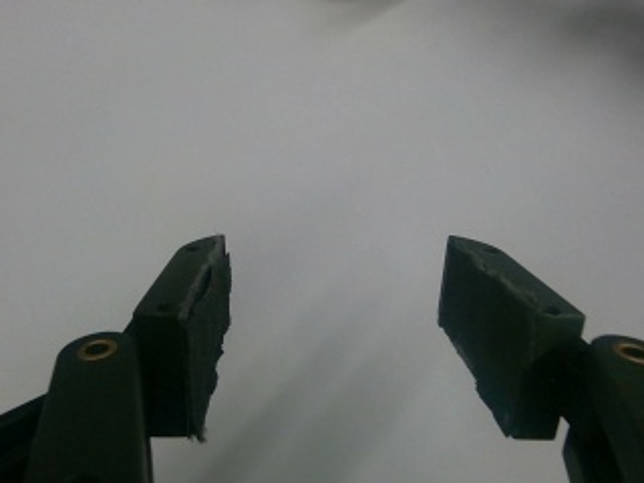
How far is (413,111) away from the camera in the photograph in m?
0.27

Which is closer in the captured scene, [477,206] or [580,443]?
[580,443]

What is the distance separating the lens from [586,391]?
0.07m

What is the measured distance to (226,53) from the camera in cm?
28.4

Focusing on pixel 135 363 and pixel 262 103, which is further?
pixel 262 103

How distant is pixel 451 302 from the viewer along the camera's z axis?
99 millimetres

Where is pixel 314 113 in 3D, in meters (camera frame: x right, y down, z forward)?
(-0.005, -0.076, 0.261)

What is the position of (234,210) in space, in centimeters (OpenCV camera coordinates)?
(-4.4, -1.6, 21.5)

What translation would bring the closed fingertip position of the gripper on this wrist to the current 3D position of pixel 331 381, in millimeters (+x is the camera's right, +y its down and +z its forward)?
(0, 48, 61)

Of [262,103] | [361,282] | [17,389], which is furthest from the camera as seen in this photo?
[262,103]

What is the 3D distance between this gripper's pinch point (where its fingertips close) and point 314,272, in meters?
0.09

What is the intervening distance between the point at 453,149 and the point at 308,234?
0.349ft

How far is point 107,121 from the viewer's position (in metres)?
0.24

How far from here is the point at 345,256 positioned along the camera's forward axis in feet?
0.68

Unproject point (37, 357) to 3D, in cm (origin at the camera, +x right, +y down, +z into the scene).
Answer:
(-11.2, 4.6, 16.5)

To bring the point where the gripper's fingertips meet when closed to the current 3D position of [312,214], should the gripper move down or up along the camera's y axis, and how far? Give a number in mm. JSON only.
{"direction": "up", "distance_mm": 21}

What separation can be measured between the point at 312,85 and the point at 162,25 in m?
0.12

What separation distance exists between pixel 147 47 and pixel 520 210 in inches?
9.79

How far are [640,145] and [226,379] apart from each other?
282 millimetres

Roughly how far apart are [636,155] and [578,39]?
12.1cm

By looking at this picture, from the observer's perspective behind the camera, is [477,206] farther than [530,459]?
Yes

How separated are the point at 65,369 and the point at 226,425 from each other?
0.363 ft

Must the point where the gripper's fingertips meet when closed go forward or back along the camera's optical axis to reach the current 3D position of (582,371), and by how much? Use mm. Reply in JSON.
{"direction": "back", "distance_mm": 44}

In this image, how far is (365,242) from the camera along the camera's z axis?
214 mm

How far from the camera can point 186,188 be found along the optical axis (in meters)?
0.22

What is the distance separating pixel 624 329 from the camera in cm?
20.5

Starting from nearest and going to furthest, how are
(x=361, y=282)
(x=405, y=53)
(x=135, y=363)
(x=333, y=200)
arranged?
(x=135, y=363) < (x=361, y=282) < (x=333, y=200) < (x=405, y=53)
